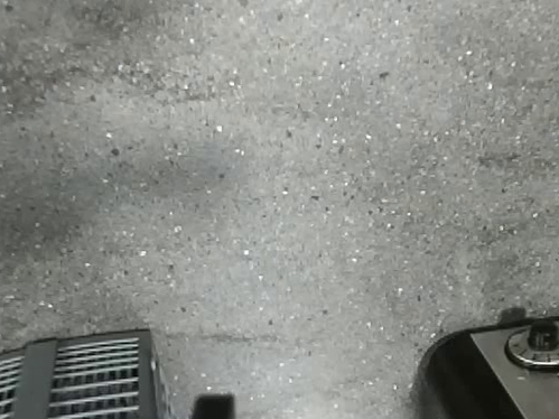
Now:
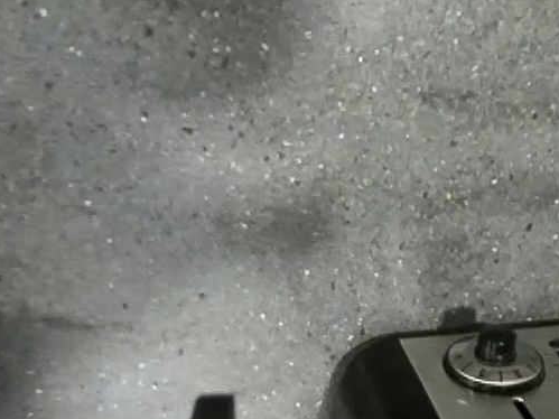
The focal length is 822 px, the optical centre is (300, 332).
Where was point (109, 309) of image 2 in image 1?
[259, 326]
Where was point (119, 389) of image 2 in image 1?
[265, 383]
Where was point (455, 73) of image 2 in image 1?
[503, 142]
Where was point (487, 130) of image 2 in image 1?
[528, 179]
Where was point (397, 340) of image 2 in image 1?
[468, 334]
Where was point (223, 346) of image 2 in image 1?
[340, 347]
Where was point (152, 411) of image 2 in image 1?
[289, 398]
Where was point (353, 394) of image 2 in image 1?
[437, 377]
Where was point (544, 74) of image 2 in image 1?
out of view
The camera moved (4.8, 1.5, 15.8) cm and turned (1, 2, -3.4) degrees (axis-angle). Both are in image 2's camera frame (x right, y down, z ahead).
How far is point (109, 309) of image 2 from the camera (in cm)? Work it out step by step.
Same point in image 1: (259, 326)
Lens distortion: small
With the camera's turn undone = (259, 326) rotated by (-1, -2, 3.4) degrees = (230, 337)
Parallax in x = 230 − 109 = 121 px
Pixels from centre = 230 − 300 = -70 px
Depth = (focal length × move right − pixels from centre × move ahead) / parallax = (822 × 4.8 − (-70) × 15.8) / 121 = (3945.6 − (-1106)) / 121 = 5051.6 / 121 = 41.7 cm
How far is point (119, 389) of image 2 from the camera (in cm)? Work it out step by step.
Same point in image 1: (265, 383)
Lens distortion: small
With the camera's turn undone = (265, 383) rotated by (-1, -2, 3.4) degrees = (233, 395)
Parallax in x = 233 − 119 = 114 px
Pixels from centre = 233 − 300 = -67 px
Depth = (focal length × move right − pixels from centre × move ahead) / parallax = (822 × 4.8 − (-67) × 15.8) / 114 = (3945.6 − (-1058.6)) / 114 = 5004.2 / 114 = 43.9 cm
